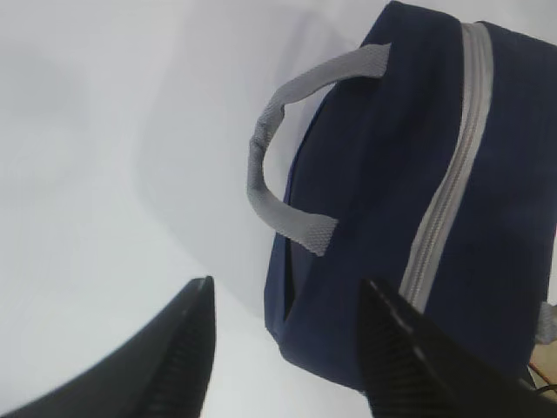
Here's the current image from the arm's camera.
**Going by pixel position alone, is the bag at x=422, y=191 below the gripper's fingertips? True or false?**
False.

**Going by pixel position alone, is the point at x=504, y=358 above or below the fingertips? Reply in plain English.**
The point at x=504, y=358 appears below the fingertips in the image.

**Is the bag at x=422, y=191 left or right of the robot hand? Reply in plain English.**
Right!

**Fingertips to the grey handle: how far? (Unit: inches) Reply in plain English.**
roughly 4.1 inches

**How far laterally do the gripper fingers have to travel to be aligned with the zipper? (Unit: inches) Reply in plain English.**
Maybe 2.9 inches right.

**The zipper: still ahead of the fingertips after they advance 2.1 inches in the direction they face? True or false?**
true

